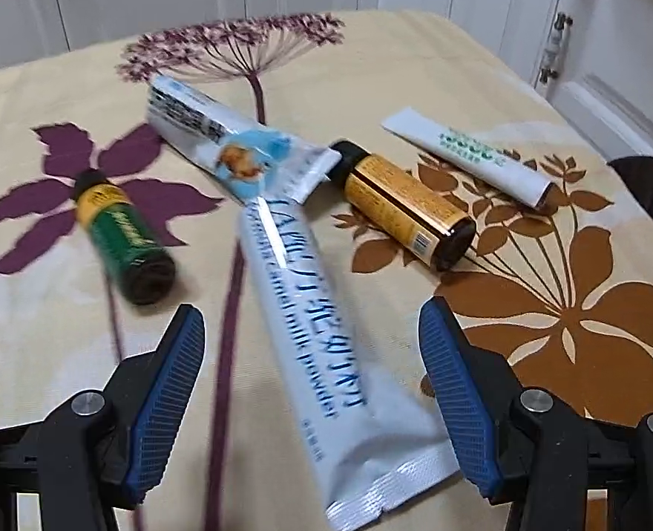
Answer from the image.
deeper object, the green bottle seen at x=122, y=232 vs the white tube seen at x=467, y=153	white tube
the orange bottle seen at x=404, y=205 vs the point at x=389, y=455 nearer	point at x=389, y=455
sensor-to-point at x=273, y=402 distance (meters)	0.142
